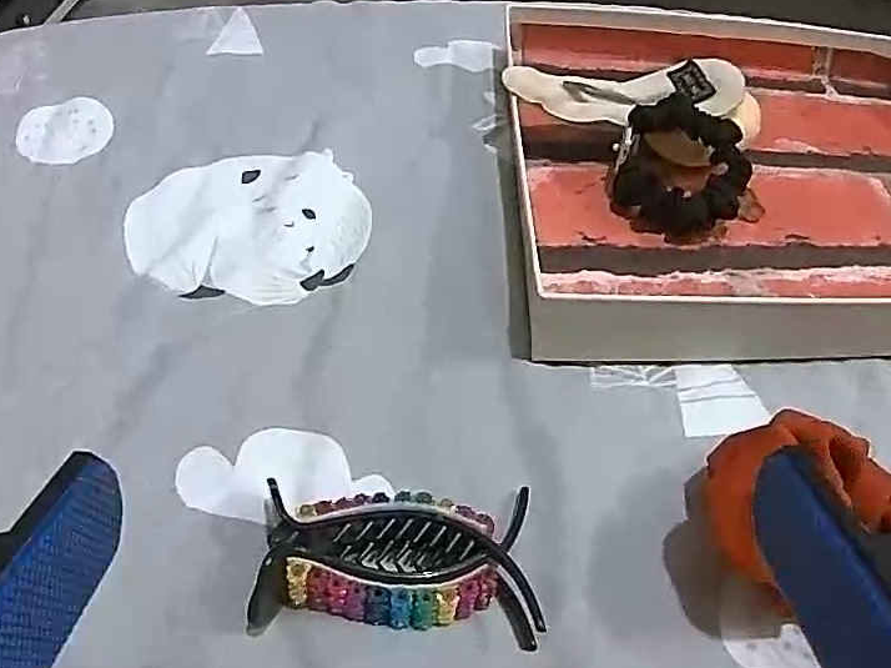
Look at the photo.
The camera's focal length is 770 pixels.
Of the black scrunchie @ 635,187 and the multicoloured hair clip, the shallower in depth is the multicoloured hair clip.
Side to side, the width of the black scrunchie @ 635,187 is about 59 mm.
